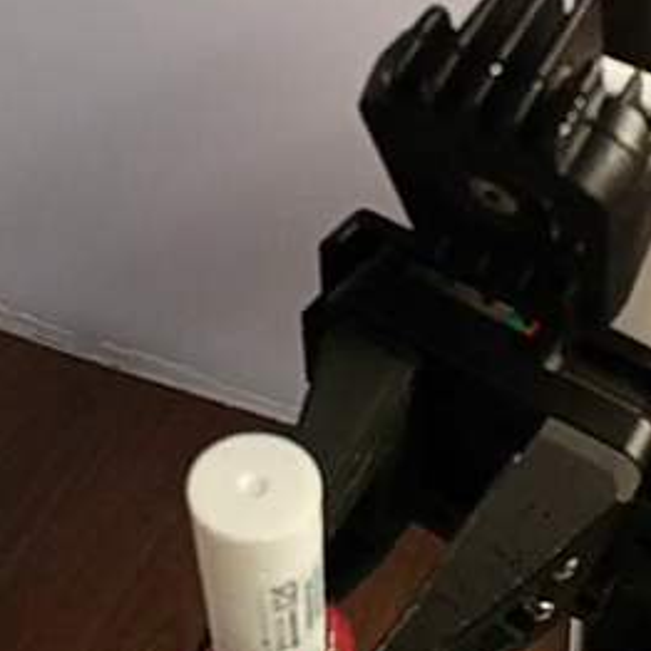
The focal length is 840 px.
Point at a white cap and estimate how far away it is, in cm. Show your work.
Position in the image: (254, 488)
Edges: (199, 566), (321, 562)
Size in the image = sqrt((321 - 199)^2 + (566 - 562)^2) = 122 px
Real size: about 1.4 cm
Depth = focal length * real size / size in the image = 840 * 1.4 / 122 = 9.6 cm
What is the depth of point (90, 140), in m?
0.743
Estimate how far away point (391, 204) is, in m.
0.688
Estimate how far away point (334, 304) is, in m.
0.170
